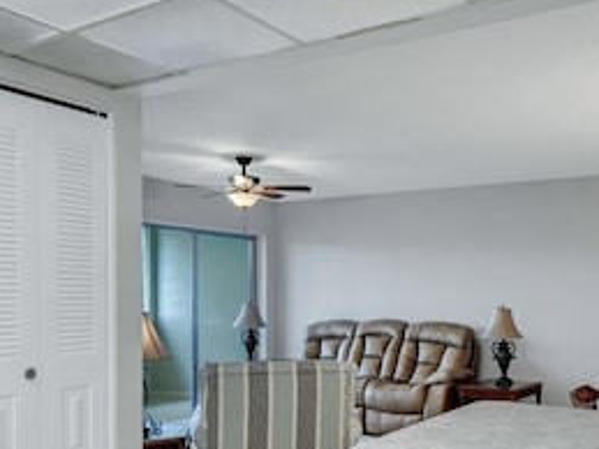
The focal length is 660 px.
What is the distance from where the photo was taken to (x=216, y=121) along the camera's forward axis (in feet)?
13.9

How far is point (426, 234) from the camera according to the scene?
663 cm

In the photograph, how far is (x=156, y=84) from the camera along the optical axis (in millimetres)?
2960

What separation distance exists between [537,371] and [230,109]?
3.71 m

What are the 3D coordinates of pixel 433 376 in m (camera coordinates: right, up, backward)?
(1.25, -1.41, -5.88)

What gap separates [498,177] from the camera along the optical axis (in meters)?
5.83

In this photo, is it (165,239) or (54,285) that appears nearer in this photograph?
(54,285)

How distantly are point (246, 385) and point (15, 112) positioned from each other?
1633 millimetres

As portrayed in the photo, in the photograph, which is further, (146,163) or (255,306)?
(255,306)

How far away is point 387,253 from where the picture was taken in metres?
6.90

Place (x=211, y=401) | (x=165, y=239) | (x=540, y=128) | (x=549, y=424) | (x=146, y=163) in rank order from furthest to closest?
(x=165, y=239) → (x=146, y=163) → (x=540, y=128) → (x=211, y=401) → (x=549, y=424)

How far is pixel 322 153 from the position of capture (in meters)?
5.05

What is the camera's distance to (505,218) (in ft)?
20.1

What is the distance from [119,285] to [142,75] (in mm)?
860

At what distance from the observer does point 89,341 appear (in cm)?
280

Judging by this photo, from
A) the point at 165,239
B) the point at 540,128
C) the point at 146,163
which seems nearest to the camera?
the point at 540,128

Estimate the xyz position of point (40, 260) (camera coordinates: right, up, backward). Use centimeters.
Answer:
(-95, -16, -268)

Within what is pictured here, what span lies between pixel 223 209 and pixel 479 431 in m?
5.73

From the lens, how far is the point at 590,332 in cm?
548

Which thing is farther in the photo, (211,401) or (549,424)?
(211,401)

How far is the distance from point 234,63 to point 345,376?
171 centimetres

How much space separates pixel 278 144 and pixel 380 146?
71cm

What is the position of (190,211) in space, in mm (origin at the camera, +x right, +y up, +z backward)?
(-1017, 83, -6846)
